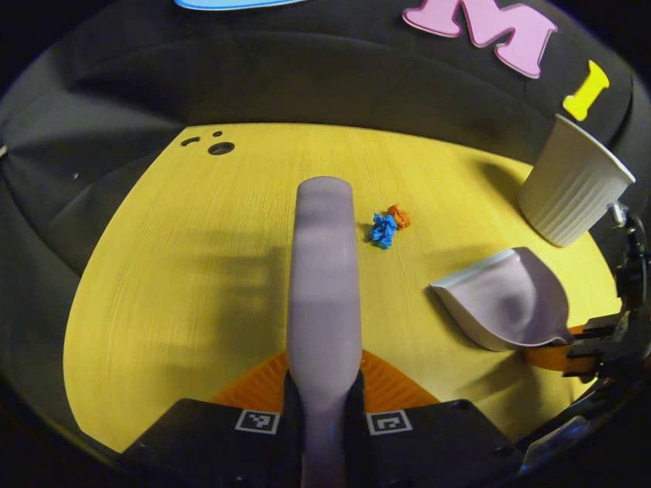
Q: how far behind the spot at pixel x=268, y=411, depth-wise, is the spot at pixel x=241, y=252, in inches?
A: about 8.4 inches
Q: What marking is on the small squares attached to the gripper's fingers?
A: Black-and-white square tag patterns
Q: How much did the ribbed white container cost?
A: Can't tell from the photo
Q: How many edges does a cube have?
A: A cube has twelve edges.
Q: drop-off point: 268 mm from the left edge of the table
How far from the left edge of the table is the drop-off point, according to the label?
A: 268 mm
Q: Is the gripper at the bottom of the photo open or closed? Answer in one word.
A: Closed
